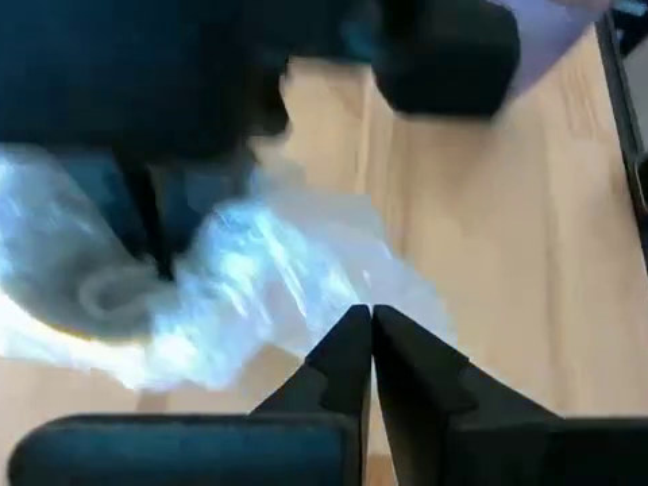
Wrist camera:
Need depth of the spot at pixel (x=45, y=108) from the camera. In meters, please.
0.069 meters
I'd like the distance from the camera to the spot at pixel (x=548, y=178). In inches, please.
12.5 inches
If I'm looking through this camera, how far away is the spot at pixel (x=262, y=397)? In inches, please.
8.9 inches
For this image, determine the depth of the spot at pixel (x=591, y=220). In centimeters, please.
30.9 centimeters
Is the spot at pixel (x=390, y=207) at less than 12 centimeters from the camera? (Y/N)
N
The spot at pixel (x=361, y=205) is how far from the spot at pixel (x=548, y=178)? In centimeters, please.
14.8 centimeters
